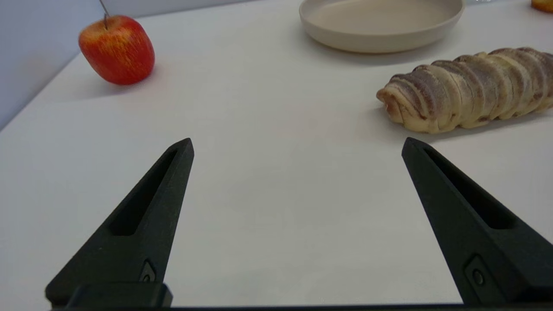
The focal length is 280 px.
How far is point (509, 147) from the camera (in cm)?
22.1
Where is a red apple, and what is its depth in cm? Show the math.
Location: (116, 46)
Edges: (90, 64), (147, 36)
Apparent size = √((147 - 90)² + (64 - 36)²) = 64 px
Actual size ≈ 7.5 cm
Depth = focal length · actual size / apparent size = 280 · 7.5 / 64 = 32.8 cm
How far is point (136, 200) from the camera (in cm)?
8.4
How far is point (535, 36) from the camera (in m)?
0.336
